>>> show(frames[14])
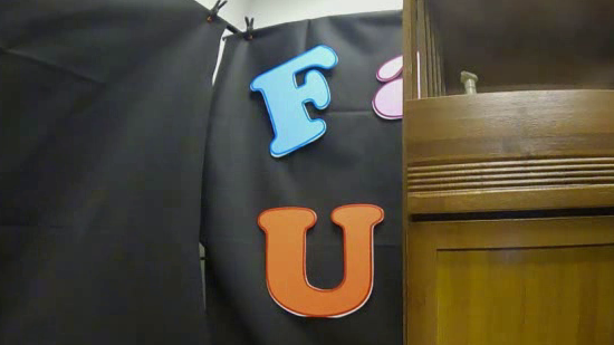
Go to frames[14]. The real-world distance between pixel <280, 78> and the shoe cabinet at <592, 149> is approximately 81.6 cm.
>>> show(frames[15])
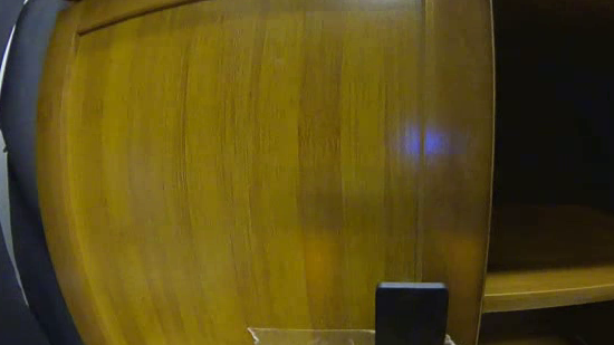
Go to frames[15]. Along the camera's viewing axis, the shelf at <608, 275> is 13.9 cm out.
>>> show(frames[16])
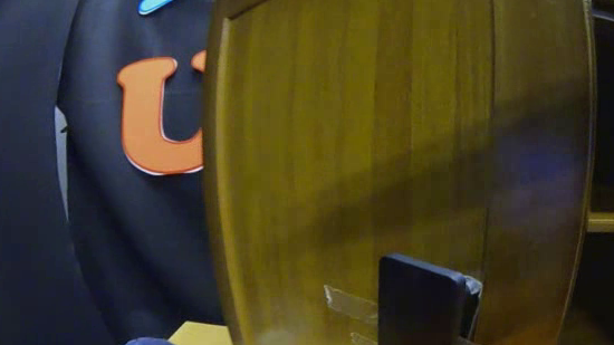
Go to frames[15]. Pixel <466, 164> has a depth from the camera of 14.7 cm.
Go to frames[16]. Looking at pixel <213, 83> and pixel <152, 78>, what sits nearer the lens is pixel <213, 83>.
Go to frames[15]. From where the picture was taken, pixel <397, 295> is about 13.6 cm away.
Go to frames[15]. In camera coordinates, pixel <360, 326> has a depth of 17.5 cm.
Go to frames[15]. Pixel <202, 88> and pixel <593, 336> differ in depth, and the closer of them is pixel <202, 88>.
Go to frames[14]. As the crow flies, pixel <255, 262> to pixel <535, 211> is 64.6 cm.
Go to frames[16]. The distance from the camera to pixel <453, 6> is 11.1 cm.
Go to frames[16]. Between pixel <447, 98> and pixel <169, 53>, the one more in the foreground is pixel <447, 98>.
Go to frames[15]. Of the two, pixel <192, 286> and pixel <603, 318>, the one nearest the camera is pixel <192, 286>.
